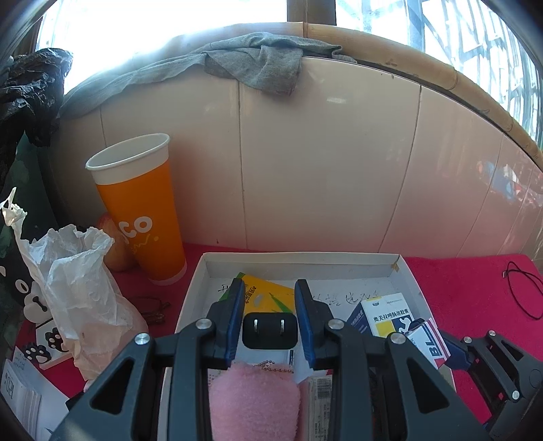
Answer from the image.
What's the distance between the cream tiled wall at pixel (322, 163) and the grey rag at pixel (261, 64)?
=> 12.2 centimeters.
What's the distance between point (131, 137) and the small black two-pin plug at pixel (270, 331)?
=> 26.2 centimeters.
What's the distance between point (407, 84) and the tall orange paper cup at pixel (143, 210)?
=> 29.6 centimeters.
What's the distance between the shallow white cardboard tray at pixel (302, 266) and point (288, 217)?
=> 6.3 centimeters.
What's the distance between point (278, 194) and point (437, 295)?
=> 27.3 centimeters.
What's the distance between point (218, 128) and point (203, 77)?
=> 5.9 centimeters.
